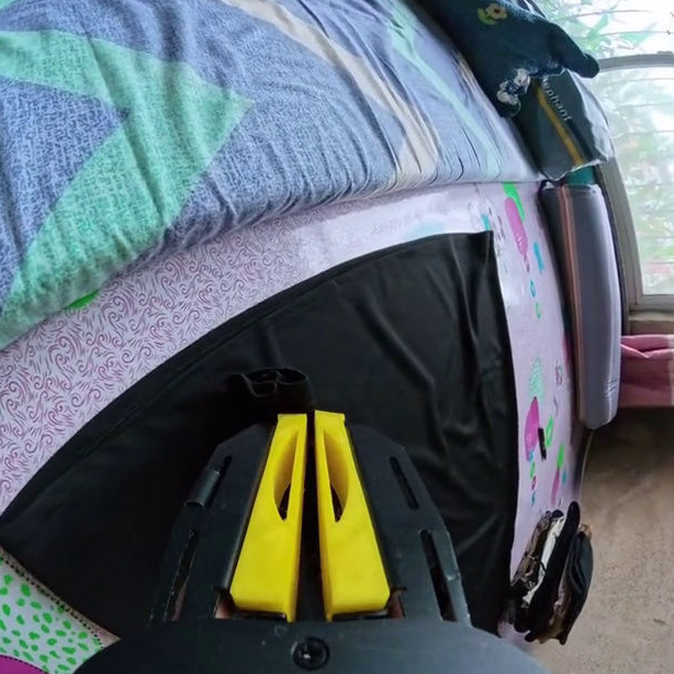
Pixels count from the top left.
<question>Is pixel (228, 189) less than 300 mm away from where the picture was taken? (yes/no)</question>
<answer>Yes.</answer>
<question>Compute the depth of pixel (434, 268) in camera coordinates. Give it in millimeters.</question>
<answer>395 mm.</answer>
<question>Quick one: pixel (362, 418) nearer the lens than pixel (483, 616)? (yes/no)</question>
<answer>Yes.</answer>
<question>Identify the one closer to the camera: pixel (599, 422) or pixel (133, 314).</question>
<answer>Pixel (133, 314).</answer>
<question>camera to pixel (385, 325) distance pls
Give it in millimeters.</question>
<answer>320 mm.</answer>
<question>How much is the distance from pixel (599, 422) to pixel (434, 268) (millimeters)?</question>
<answer>1294 mm.</answer>
